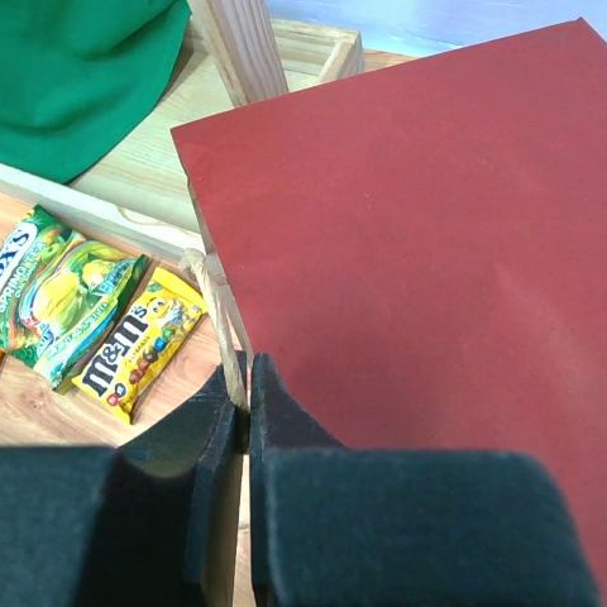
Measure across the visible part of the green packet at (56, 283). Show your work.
Actual size ≈ 12.1 cm
Edge pixels: (13, 355), (85, 237)
Size in pixels = √((85 − 13)² + (355 − 237)²) = 138 px
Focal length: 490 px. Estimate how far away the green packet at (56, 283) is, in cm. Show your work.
Distance from the camera = focal length × actual size / size in pixels = 490 × 12.1 / 138 = 43.0 cm
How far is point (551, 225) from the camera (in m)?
0.20
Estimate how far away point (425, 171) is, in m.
0.23
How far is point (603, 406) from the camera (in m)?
0.16
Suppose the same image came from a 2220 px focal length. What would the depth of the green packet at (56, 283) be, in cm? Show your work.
Distance from the camera = focal length × actual size / size in pixels = 2220 × 12.1 / 138 = 194.7 cm
